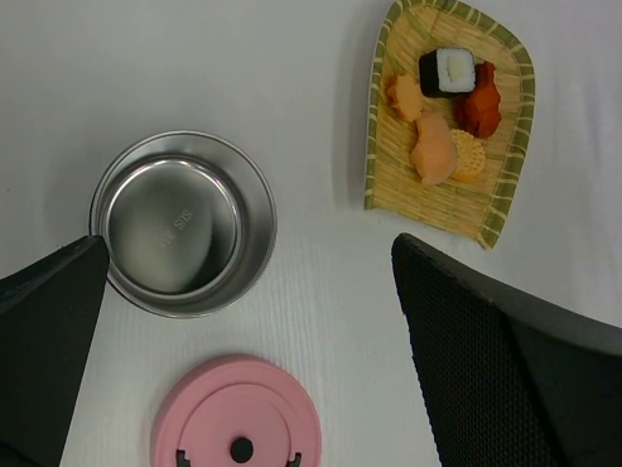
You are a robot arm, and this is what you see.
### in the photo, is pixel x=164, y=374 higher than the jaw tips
no

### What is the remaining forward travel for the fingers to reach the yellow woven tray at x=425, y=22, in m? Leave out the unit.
0.319

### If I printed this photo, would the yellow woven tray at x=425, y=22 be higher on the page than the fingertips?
yes

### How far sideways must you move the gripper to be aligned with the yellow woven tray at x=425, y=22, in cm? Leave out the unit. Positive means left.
-16.2

